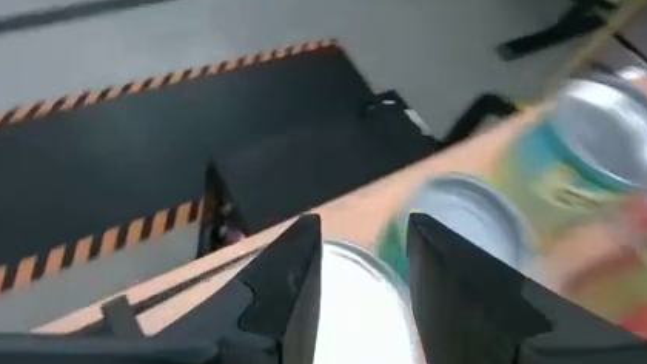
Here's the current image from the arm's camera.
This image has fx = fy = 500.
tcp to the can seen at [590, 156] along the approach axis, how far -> About 13.7 cm
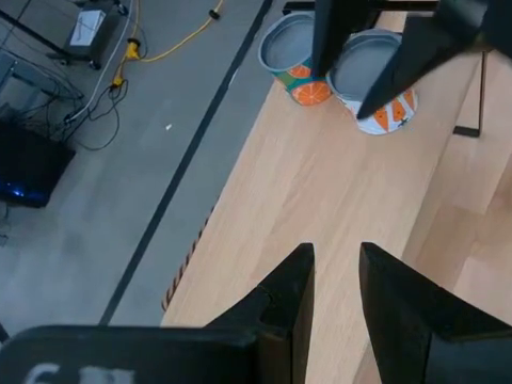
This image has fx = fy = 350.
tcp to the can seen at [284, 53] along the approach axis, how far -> About 24.9 cm
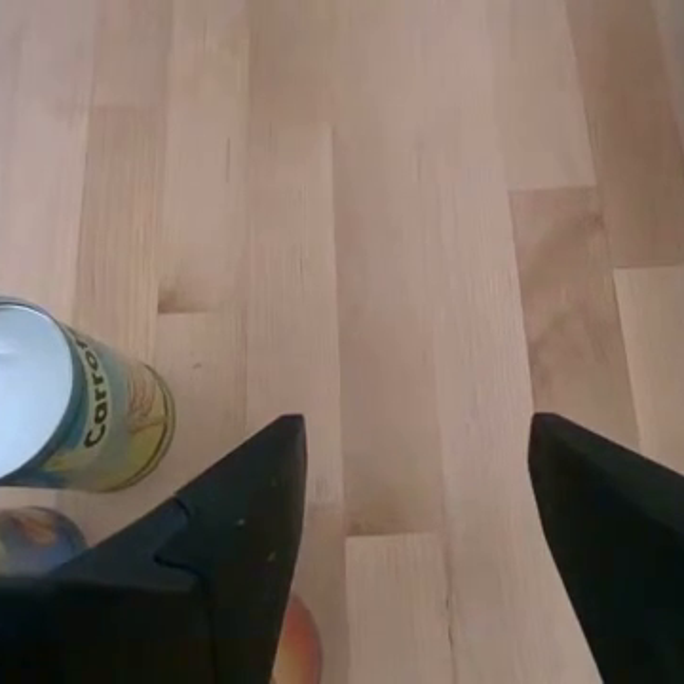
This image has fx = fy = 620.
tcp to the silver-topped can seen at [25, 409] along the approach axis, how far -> About 9.6 cm
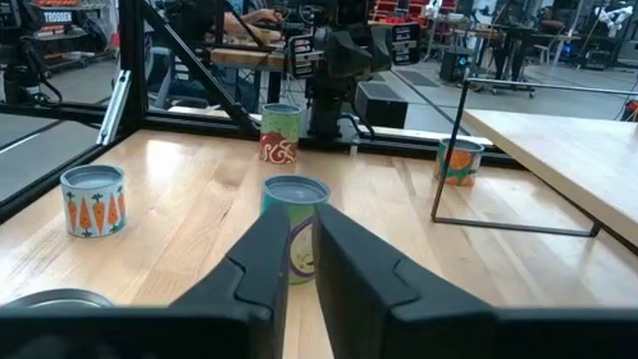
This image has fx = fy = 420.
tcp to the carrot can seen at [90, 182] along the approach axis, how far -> About 30.6 cm
